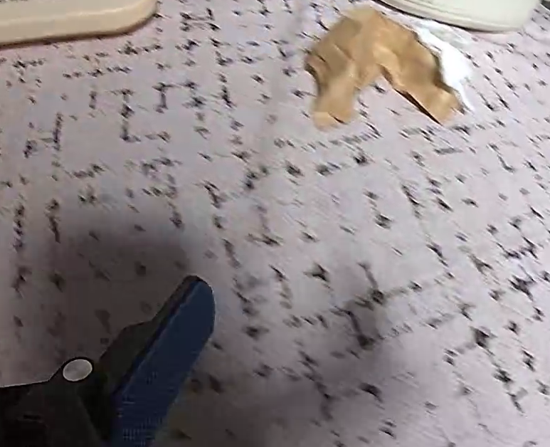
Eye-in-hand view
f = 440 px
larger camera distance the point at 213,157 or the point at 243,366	point at 213,157
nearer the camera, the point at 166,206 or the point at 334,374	point at 334,374
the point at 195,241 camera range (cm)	21.6
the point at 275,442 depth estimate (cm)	17.0
